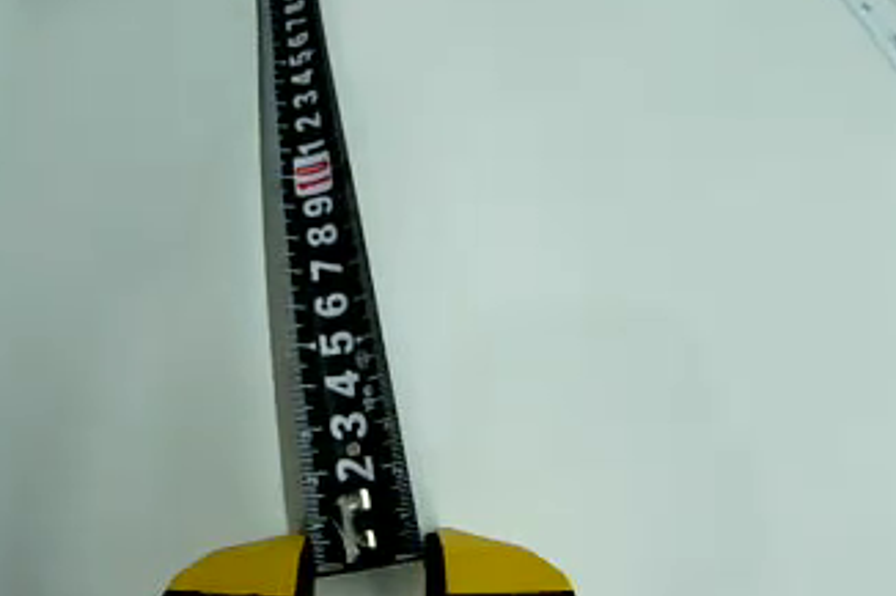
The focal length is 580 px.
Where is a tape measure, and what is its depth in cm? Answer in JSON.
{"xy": [358, 520], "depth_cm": 11.5}
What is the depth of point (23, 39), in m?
0.194
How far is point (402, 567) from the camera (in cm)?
11.9
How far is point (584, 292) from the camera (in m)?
0.156
